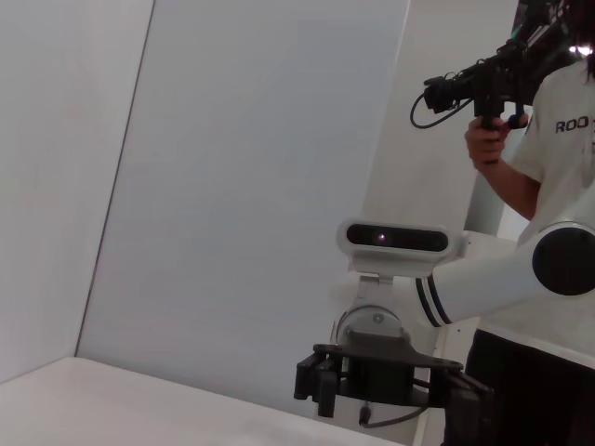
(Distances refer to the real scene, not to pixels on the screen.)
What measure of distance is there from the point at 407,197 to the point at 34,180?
1.199 meters

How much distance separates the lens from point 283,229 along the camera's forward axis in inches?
34.06

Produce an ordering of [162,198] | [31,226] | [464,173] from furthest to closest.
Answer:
[464,173] > [162,198] > [31,226]

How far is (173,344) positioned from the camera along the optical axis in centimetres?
90.2

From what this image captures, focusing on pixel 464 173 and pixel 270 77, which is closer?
pixel 270 77

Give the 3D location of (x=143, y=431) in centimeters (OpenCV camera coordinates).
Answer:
(-18.5, 25.9, 71.5)

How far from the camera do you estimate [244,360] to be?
0.915 metres

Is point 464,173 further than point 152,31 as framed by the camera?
Yes

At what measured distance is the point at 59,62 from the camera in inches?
26.14

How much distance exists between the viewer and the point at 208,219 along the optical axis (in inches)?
33.77

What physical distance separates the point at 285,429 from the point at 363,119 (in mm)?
467

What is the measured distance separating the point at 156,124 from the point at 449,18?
1.196m

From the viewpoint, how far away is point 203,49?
84.3 cm

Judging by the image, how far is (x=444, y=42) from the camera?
5.565 ft

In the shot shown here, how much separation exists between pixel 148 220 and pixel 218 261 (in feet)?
0.405

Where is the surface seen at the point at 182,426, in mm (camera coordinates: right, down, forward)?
(-144, 267, 754)

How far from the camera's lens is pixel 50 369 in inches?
33.19

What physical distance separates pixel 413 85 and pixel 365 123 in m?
0.935

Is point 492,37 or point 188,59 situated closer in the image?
point 188,59

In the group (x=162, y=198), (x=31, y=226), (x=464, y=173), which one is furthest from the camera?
(x=464, y=173)

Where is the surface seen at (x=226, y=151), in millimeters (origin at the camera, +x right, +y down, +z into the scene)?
(-97, -110, 844)

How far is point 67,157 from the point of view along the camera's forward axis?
0.720 metres

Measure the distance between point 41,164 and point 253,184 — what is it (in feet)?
0.970
